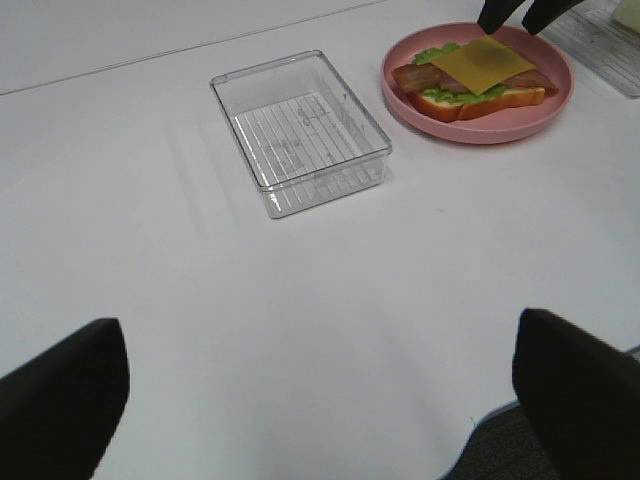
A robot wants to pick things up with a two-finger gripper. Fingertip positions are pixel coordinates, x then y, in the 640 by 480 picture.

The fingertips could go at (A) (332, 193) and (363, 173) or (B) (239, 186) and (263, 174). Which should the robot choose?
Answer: B

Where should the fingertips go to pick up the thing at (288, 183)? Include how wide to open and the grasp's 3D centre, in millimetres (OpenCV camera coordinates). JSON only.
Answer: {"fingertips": [[230, 162], [253, 154]], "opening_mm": 25, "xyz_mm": [-78, -62, 506]}

